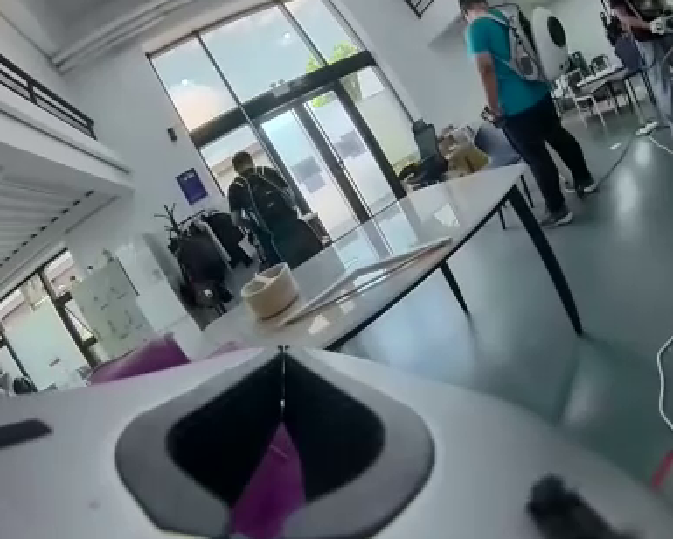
(1) Estimate depth: the surface at (x=336, y=326). [cm]
Solution: 56
(2) Estimate depth: the surface at (x=257, y=256). [cm]
Solution: 343
(3) Estimate depth: the surface at (x=334, y=81). [cm]
Solution: 389
(4) Estimate depth: the surface at (x=221, y=196). [cm]
Solution: 336
